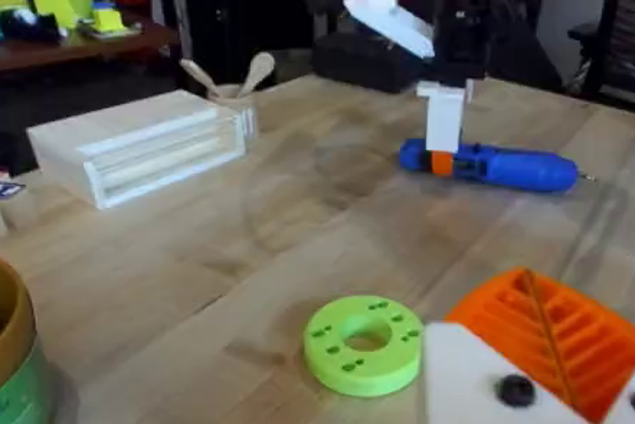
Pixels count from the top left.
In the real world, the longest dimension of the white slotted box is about 0.237 m.
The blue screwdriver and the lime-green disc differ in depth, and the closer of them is the lime-green disc.
